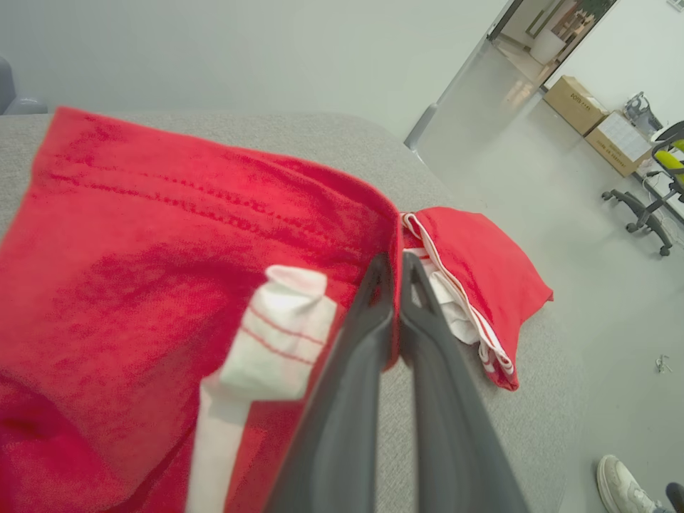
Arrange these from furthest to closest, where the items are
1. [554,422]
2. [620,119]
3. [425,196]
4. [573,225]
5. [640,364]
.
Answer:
[620,119] > [573,225] > [640,364] > [425,196] > [554,422]

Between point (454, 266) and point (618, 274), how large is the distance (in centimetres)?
169.5

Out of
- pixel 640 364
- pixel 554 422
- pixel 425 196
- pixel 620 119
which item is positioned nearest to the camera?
pixel 554 422

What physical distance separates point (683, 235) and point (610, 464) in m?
2.814

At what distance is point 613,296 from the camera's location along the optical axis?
132.3cm

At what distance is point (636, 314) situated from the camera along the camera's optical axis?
132.1cm

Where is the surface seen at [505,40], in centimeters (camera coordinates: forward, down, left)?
(330.4, -222.5, -167.3)

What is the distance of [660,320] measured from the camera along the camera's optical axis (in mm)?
1384

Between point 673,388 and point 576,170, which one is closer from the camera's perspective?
point 673,388

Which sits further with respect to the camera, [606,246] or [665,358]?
[606,246]

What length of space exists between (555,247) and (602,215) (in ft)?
2.692

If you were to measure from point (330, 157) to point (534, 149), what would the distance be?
2117 millimetres

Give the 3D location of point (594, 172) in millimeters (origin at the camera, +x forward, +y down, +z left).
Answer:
(2317, -621, -1852)

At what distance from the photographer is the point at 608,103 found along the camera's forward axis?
2656 millimetres

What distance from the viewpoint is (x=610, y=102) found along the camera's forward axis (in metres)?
2.647

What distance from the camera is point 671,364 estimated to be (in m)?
1.195

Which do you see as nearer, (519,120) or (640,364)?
(640,364)

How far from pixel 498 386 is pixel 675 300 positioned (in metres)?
2.087

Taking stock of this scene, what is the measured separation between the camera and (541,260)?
1262mm

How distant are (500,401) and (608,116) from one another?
129.48 inches

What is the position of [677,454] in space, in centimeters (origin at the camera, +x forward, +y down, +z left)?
(90.0, 60.2, -100.2)

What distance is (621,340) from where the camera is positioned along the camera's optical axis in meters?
1.152

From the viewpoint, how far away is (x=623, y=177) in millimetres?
2559
